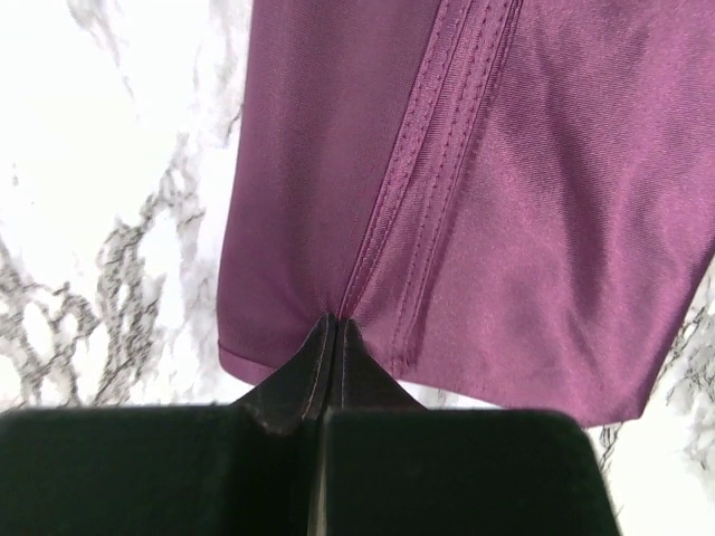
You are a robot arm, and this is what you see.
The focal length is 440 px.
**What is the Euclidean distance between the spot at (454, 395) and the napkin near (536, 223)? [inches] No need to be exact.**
3 in

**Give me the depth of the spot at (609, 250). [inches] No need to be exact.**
6 in

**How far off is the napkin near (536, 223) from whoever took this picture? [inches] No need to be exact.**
6 in

